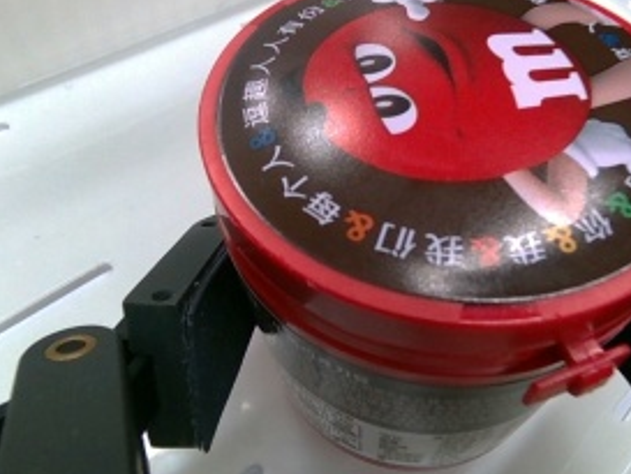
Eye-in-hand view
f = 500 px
Is point column 142, row 181 nearer to the camera than point column 449, row 463, or the other way round? Tell me briefly. Closer: point column 449, row 463
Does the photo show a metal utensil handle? No.
depth from camera for point column 269, row 144
Tell me briefly. Approximately 0.065 metres.
Does this frame include the red-lidded tub? Yes.
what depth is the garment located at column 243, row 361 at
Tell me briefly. I don't see any garment in this image.
